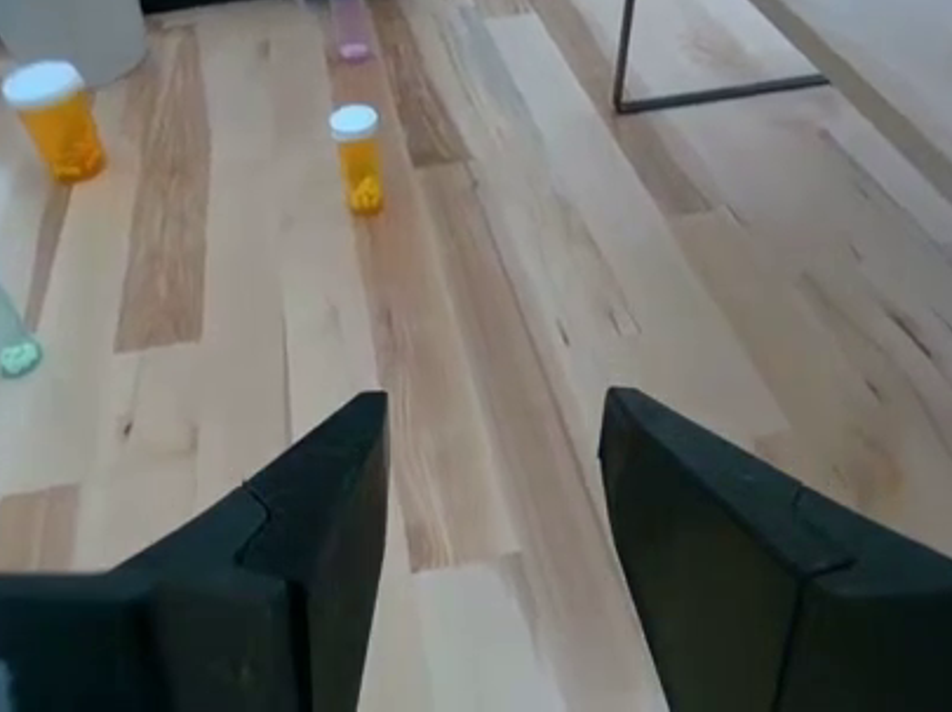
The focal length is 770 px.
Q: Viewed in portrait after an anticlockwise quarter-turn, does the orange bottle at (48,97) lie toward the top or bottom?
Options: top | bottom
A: bottom
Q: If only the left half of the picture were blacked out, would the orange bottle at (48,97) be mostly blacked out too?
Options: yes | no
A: yes
